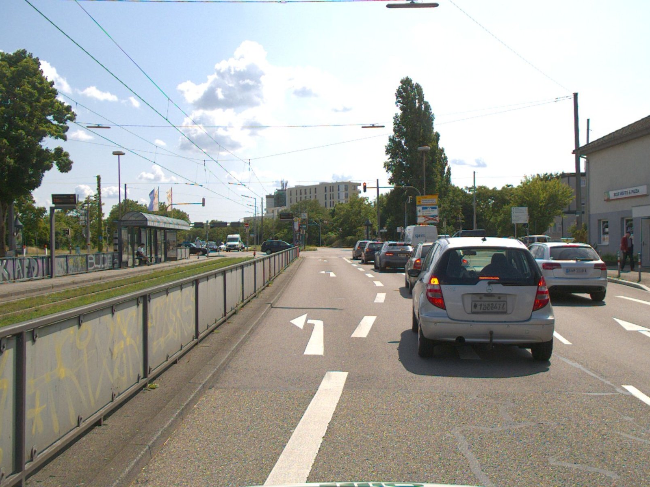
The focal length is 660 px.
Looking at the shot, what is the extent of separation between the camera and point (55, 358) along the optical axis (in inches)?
166

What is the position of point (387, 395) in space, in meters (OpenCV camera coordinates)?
(0.64, 1.48, 6.73)

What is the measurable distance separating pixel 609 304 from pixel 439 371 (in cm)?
980

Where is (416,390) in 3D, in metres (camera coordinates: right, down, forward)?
(0.97, 1.49, 6.94)

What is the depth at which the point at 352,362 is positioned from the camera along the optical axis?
8.35 metres

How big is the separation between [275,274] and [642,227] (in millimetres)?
17659

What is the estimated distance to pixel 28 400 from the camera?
3881 millimetres

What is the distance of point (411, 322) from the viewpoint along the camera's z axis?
12.4 meters

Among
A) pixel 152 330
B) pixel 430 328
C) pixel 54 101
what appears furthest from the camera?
pixel 54 101

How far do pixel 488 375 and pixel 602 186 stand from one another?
35.2 m

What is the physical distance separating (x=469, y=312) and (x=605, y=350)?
2715 millimetres

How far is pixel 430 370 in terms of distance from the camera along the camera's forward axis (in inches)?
311

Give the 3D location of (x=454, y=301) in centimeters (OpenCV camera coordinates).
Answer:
(162, 69, 817)

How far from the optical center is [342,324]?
12218 millimetres

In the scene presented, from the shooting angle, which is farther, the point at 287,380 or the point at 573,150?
the point at 573,150

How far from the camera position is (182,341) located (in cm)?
792

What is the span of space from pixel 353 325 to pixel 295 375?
4.54 m

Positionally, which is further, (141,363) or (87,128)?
(87,128)

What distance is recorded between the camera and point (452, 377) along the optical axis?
7448mm

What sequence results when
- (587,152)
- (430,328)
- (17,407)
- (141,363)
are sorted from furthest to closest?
1. (587,152)
2. (430,328)
3. (141,363)
4. (17,407)

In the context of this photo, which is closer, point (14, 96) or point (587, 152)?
point (587, 152)

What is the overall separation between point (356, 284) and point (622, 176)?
70.0 ft

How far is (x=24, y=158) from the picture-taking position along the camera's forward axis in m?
42.0
